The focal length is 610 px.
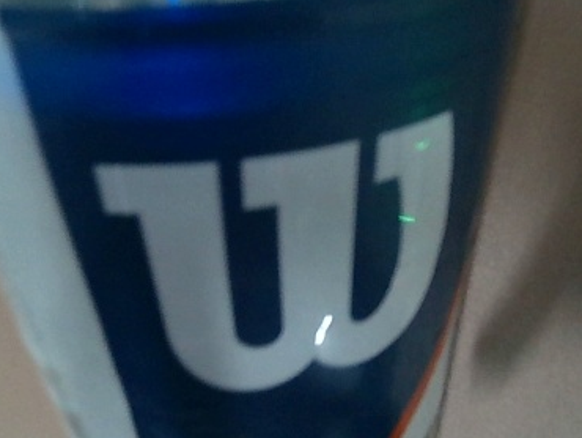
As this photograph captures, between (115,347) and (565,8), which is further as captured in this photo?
(565,8)

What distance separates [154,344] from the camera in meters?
0.067

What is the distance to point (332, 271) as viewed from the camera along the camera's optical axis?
64 millimetres

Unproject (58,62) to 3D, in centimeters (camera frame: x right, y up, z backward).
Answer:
(-2.3, 1.6, -6.3)

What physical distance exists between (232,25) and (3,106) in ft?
0.081

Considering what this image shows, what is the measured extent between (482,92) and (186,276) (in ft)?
0.247

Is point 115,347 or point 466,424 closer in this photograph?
point 115,347

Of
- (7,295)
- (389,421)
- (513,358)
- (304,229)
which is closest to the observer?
(304,229)

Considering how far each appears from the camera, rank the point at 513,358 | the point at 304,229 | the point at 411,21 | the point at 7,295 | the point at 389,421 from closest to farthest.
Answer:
the point at 304,229 → the point at 389,421 → the point at 411,21 → the point at 513,358 → the point at 7,295

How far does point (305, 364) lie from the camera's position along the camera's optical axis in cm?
7.0

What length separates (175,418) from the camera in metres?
0.074

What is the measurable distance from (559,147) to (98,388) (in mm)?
94

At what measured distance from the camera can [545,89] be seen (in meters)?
0.113

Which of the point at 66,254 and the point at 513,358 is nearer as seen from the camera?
the point at 66,254

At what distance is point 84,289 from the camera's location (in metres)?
0.066

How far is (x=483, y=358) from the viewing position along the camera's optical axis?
0.153 m

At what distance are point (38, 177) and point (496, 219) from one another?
0.318 feet

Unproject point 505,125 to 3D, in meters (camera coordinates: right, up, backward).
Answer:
(0.041, 0.018, -0.119)

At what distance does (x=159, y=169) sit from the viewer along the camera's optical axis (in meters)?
0.058

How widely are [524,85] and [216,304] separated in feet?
0.259

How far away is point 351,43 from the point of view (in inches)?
2.53

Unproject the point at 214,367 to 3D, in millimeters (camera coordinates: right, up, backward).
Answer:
(-9, -17, -68)
